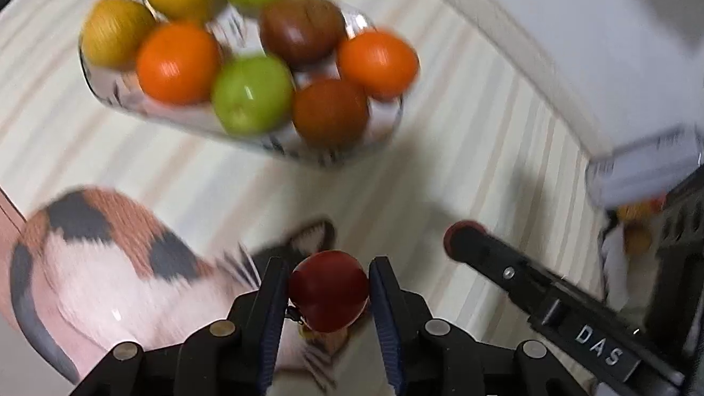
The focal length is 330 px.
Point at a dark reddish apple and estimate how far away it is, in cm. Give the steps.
Location: (328, 285)
Opposite edges: (299, 310), (362, 268)
Apparent size = √((362 − 299)² + (310 − 268)²) = 76 px
Actual size ≈ 2.9 cm
Distance = focal length × actual size / apparent size = 330 × 2.9 / 76 = 12.6 cm
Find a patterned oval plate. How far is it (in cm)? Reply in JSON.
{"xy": [236, 30], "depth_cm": 25.7}
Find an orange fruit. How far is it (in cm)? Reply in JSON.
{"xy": [180, 57], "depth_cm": 18.8}
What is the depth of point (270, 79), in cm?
20.0
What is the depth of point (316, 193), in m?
0.256
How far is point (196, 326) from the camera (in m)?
0.206
